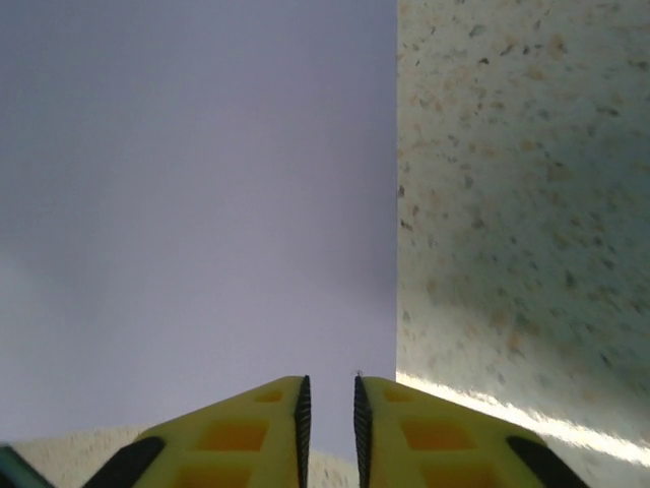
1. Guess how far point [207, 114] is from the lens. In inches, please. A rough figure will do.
6in
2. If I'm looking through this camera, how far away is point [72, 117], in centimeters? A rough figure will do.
20cm
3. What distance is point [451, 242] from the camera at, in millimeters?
114mm
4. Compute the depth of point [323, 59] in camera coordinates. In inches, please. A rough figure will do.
5in
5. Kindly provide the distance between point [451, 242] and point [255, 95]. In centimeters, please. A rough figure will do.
9cm
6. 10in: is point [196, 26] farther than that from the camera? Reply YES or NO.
NO
